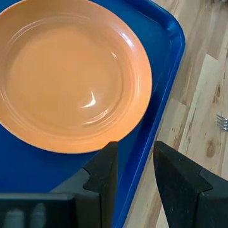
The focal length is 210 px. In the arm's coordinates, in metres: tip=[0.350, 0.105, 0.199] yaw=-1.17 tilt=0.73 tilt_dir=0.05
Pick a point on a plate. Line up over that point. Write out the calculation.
Plate: pixel (64, 72)
Spot straight below the gripper: (84, 173)
Gap right in the picture ≈ -0.041 m
Gap up in the picture ≈ 0.151 m
Picture right, in the arm's axes = (cos(yaw), sin(yaw)) = (cos(-1.17), sin(-1.17)) = (0.390, -0.921)
Picture up, in the arm's axes = (-sin(yaw), cos(yaw)) = (0.921, 0.390)
Move = gap right × picture right + gap up × picture up = -0.041 × (0.390, -0.921) + 0.151 × (0.921, 0.390) = (0.123, 0.097) m
Target = tip + move = (0.350, 0.105) + (0.123, 0.097) = (0.473, 0.202) m
Distance to move = √(0.123² + 0.097²) = 0.157 m
Already lined up (within 0.02 m)? 0.157 ≥ 0.02, so no
